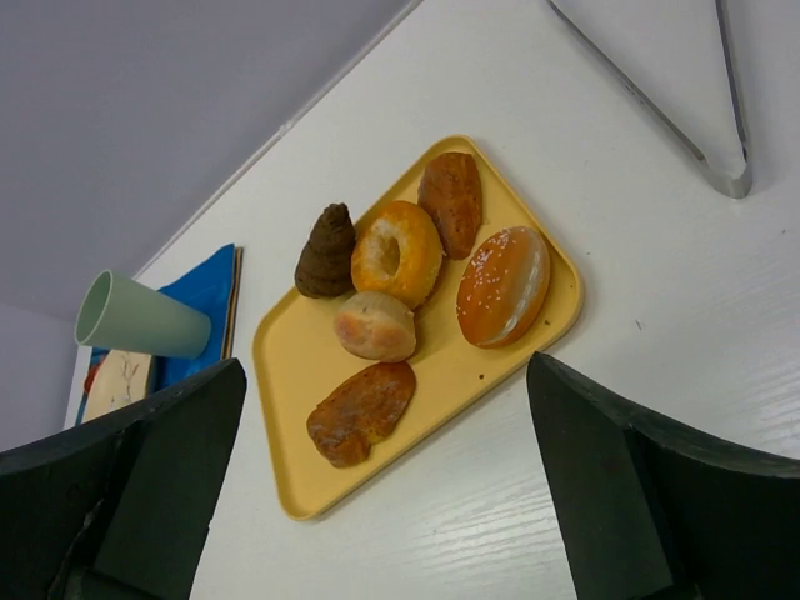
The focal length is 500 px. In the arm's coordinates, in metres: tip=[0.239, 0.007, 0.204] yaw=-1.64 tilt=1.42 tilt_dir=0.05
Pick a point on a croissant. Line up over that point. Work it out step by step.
Croissant: pixel (328, 250)
Spot straight below the gripper: (609, 458)
Error right in the picture ≈ -0.172 m
Error up in the picture ≈ 0.183 m
Picture right, in the arm's axes = (cos(yaw), sin(yaw)) = (cos(-1.64), sin(-1.64)) = (-0.069, -0.998)
Picture up, in the arm's axes = (-sin(yaw), cos(yaw)) = (0.998, -0.069)
Move = error right × picture right + error up × picture up = -0.172 × (-0.069, -0.998) + 0.183 × (0.998, -0.069) = (0.195, 0.159) m
New position = tip + move = (0.239, 0.007) + (0.195, 0.159) = (0.434, 0.166) m
Distance to move = √(0.195² + 0.159²) = 0.252 m
Lined up before the move (within 0.02 m)? 0.252 ≥ 0.02, so no
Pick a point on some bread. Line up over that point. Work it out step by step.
Bread: pixel (375, 324)
Spot straight below the gripper: (609, 458)
Error right in the picture ≈ -0.122 m
Error up in the picture ≈ 0.101 m
Picture right, in the arm's axes = (cos(yaw), sin(yaw)) = (cos(-1.64), sin(-1.64)) = (-0.069, -0.998)
Picture up, in the arm's axes = (-sin(yaw), cos(yaw)) = (0.998, -0.069)
Move = error right × picture right + error up × picture up = -0.122 × (-0.069, -0.998) + 0.101 × (0.998, -0.069) = (0.109, 0.115) m
New position = tip + move = (0.239, 0.007) + (0.109, 0.115) = (0.348, 0.122) m
Distance to move = √(0.109² + 0.115²) = 0.158 m
Lined up before the move (within 0.02 m)? 0.158 ≥ 0.02, so no
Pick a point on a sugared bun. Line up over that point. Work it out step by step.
Sugared bun: pixel (503, 285)
Spot straight below the gripper: (609, 458)
Error right in the picture ≈ -0.028 m
Error up in the picture ≈ 0.101 m
Picture right, in the arm's axes = (cos(yaw), sin(yaw)) = (cos(-1.64), sin(-1.64)) = (-0.069, -0.998)
Picture up, in the arm's axes = (-sin(yaw), cos(yaw)) = (0.998, -0.069)
Move = error right × picture right + error up × picture up = -0.028 × (-0.069, -0.998) + 0.101 × (0.998, -0.069) = (0.103, 0.021) m
New position = tip + move = (0.239, 0.007) + (0.103, 0.021) = (0.342, 0.028) m
Distance to move = √(0.103² + 0.021²) = 0.105 m
Lined up before the move (within 0.02 m)? 0.105 ≥ 0.02, so no
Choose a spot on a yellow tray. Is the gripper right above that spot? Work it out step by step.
Yellow tray: pixel (285, 439)
Spot straight below the gripper: (609, 458)
Error right in the picture ≈ -0.281 m
Error up in the picture ≈ 0.055 m
Picture right, in the arm's axes = (cos(yaw), sin(yaw)) = (cos(-1.64), sin(-1.64)) = (-0.069, -0.998)
Picture up, in the arm's axes = (-sin(yaw), cos(yaw)) = (0.998, -0.069)
Move = error right × picture right + error up × picture up = -0.281 × (-0.069, -0.998) + 0.055 × (0.998, -0.069) = (0.074, 0.277) m
New position = tip + move = (0.239, 0.007) + (0.074, 0.277) = (0.313, 0.284) m
Distance to move = √(0.074² + 0.277²) = 0.287 m
Lined up (within 0.02 m)? 0.287 ≥ 0.02, so no
